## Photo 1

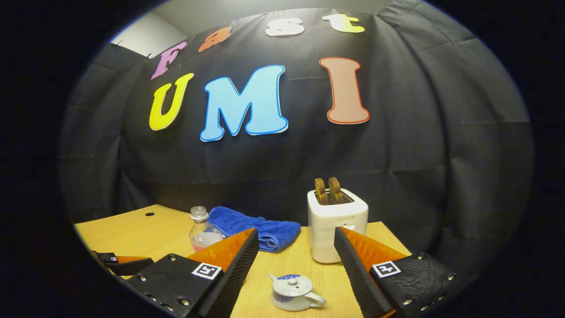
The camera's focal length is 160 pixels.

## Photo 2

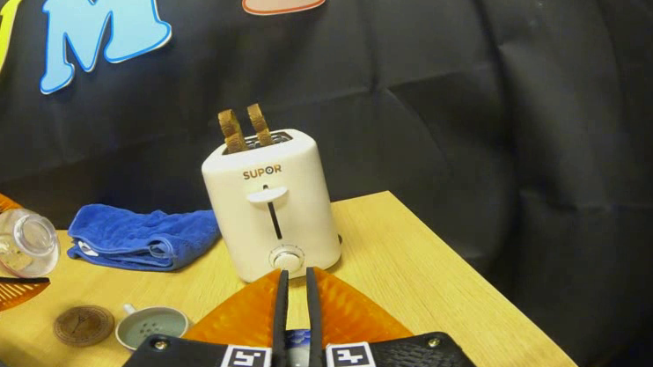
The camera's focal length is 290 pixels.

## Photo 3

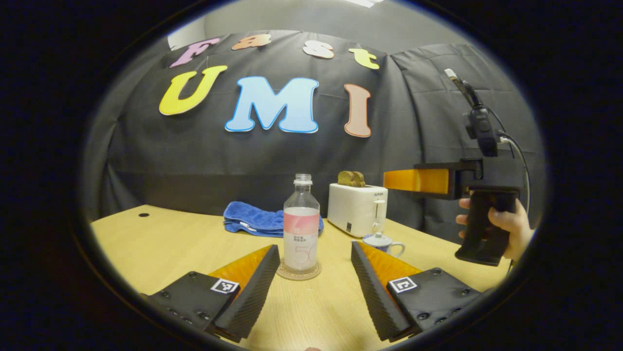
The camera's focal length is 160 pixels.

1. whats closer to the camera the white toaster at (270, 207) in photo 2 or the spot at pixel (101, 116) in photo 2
white toaster at (270, 207) in photo 2
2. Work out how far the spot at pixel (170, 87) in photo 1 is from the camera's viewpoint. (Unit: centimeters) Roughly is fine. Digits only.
59
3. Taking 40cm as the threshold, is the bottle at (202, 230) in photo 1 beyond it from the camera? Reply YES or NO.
NO
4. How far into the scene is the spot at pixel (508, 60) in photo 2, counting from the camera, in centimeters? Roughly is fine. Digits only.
31
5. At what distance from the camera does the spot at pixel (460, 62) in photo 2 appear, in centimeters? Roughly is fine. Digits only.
38
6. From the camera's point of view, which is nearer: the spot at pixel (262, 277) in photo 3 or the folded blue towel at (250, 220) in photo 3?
spot at pixel (262, 277) in photo 3
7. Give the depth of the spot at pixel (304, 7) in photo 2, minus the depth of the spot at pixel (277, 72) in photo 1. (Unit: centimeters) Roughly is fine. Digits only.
-10
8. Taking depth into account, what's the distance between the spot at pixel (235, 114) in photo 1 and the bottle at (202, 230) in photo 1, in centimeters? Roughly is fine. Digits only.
44
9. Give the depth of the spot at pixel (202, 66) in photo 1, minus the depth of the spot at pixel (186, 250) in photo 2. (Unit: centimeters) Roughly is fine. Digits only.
24
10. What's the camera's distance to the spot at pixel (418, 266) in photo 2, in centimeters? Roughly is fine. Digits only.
27
